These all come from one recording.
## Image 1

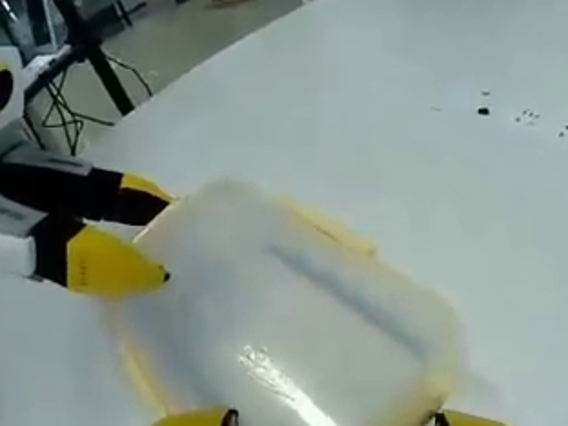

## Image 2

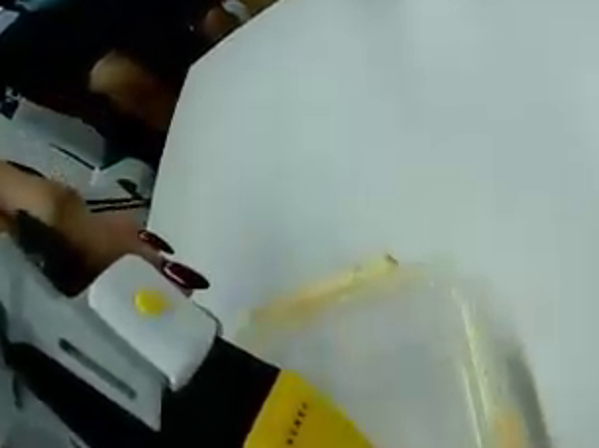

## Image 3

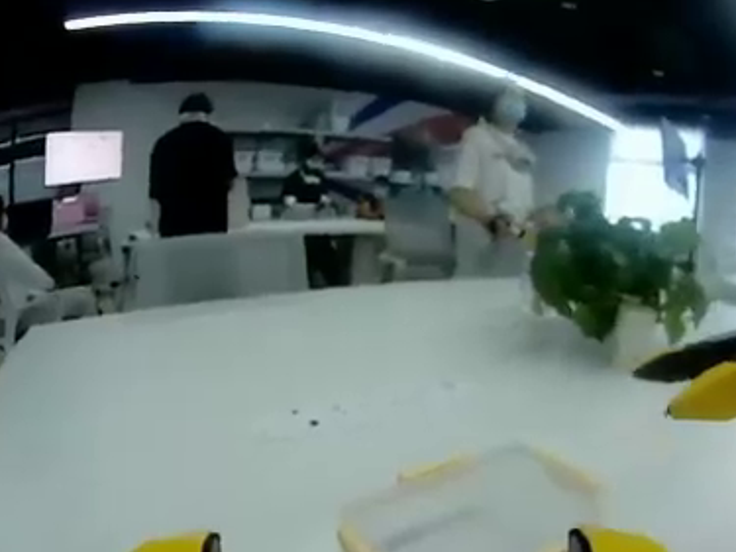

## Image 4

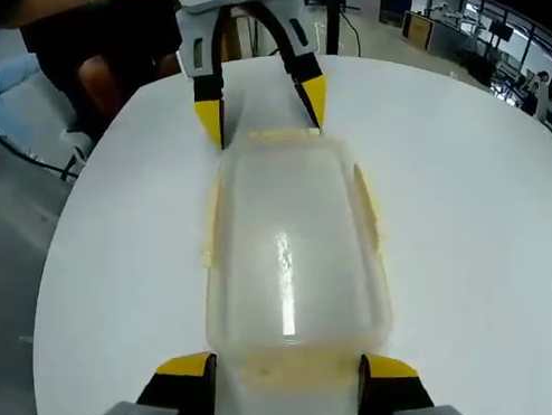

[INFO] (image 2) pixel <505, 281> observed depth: 17.5 centimetres
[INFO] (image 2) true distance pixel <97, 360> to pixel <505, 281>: 17.1 centimetres
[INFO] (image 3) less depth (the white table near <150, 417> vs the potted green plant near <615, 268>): the white table
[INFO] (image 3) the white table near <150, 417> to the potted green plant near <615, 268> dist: 71.5 centimetres
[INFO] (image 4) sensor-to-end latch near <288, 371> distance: 10.7 centimetres
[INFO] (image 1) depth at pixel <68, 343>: 28.0 centimetres
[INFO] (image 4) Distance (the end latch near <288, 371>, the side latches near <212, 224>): 11.0 centimetres
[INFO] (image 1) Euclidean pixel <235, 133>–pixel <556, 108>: 32.6 centimetres
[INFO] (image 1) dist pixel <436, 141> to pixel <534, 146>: 8.4 centimetres
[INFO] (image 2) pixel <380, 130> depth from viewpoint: 27.4 centimetres
